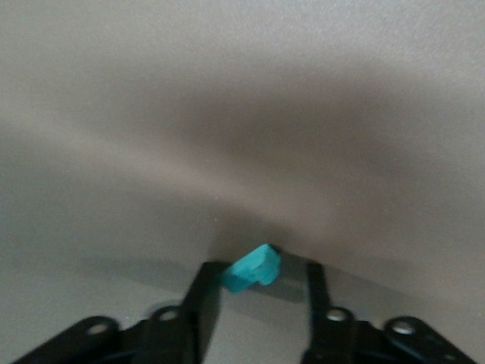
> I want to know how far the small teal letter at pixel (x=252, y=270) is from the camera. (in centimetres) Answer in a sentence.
Measured from the camera, the small teal letter at pixel (x=252, y=270) is 14 centimetres away.
